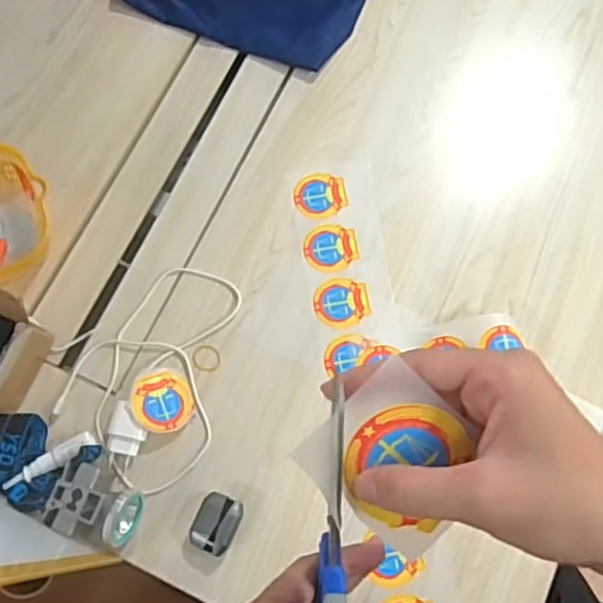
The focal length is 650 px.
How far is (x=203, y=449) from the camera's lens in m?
0.74

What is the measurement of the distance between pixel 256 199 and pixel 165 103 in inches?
7.91

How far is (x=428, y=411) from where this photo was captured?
31.0 centimetres

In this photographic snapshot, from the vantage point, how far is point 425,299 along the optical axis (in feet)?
2.59

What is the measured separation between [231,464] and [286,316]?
184 millimetres

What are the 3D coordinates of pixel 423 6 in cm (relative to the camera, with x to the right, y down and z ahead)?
(17.4, -42.0, 92.6)

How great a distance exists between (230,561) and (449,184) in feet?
1.73

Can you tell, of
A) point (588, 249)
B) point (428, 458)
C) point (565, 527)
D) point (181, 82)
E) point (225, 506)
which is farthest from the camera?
point (181, 82)

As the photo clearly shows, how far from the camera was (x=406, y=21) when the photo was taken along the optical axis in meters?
0.92

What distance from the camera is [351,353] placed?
76.3 centimetres

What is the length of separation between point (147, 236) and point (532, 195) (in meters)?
0.49

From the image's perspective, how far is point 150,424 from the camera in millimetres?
725

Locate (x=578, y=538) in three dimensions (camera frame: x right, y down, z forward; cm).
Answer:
(11.4, 9.8, 26.6)

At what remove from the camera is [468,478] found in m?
0.28

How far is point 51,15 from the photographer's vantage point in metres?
0.95

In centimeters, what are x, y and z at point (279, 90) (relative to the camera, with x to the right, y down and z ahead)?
(-3.0, -28.7, 88.5)

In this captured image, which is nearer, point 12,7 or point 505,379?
point 505,379

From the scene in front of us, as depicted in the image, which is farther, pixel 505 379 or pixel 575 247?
pixel 575 247

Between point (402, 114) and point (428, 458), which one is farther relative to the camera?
point (402, 114)

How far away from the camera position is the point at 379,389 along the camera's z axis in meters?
0.30

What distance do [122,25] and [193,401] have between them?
1.821 ft

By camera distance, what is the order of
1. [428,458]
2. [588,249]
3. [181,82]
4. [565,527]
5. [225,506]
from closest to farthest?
[565,527] → [428,458] → [225,506] → [588,249] → [181,82]

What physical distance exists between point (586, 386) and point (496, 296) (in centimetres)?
14.5
